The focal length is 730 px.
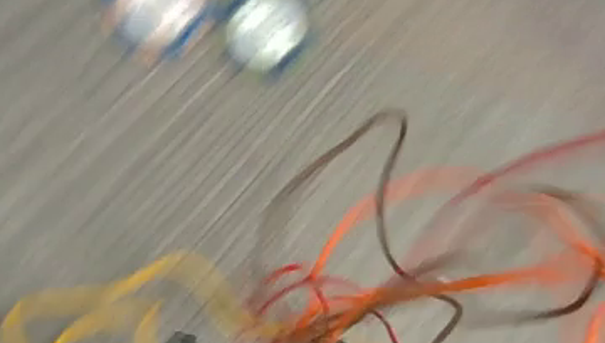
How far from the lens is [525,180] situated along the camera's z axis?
34.7cm

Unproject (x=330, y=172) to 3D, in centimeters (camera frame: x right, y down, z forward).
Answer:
(1.1, 0.1, 29.9)

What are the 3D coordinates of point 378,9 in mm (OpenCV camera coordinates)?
(33, -70, 332)

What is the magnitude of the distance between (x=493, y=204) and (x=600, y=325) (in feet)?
0.27

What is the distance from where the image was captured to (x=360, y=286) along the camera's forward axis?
0.29 m

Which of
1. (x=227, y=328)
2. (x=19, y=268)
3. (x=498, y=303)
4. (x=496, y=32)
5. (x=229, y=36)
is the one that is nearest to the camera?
(x=19, y=268)

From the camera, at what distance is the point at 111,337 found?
0.24m

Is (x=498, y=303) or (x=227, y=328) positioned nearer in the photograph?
(x=227, y=328)

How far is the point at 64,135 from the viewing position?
0.25 meters

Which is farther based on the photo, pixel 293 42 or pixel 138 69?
pixel 293 42

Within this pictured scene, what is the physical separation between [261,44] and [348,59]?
4.1 centimetres

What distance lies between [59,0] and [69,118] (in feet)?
0.14

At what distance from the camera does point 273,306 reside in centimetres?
27.2

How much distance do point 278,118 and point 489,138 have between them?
4.25 inches

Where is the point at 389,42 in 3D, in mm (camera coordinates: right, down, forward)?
(38, -55, 330)

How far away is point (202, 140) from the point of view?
0.28 meters

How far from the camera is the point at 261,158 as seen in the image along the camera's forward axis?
28.6 cm

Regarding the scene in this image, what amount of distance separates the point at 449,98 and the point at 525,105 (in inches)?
1.80

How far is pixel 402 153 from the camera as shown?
12.51 inches

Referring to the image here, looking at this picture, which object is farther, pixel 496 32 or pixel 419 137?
pixel 496 32

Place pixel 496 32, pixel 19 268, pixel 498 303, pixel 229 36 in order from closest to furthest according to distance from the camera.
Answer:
pixel 19 268 → pixel 229 36 → pixel 498 303 → pixel 496 32

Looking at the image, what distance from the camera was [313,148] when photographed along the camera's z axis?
29.8cm

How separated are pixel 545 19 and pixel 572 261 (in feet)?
0.40
